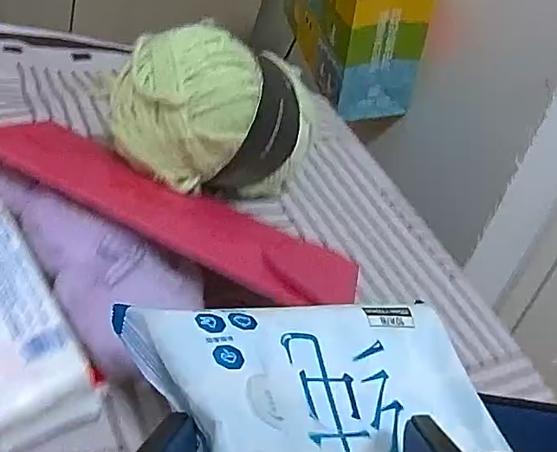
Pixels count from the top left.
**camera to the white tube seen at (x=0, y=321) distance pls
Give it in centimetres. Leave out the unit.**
20.8

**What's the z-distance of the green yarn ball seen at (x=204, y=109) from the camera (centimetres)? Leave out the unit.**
28.1

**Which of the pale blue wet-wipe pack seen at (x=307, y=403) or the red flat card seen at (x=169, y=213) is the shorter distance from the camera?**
pale blue wet-wipe pack

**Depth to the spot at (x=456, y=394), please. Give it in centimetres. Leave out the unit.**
19.7

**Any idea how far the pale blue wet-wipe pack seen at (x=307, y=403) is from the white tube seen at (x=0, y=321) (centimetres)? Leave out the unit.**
11.3

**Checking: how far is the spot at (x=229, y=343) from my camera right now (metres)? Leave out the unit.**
0.167

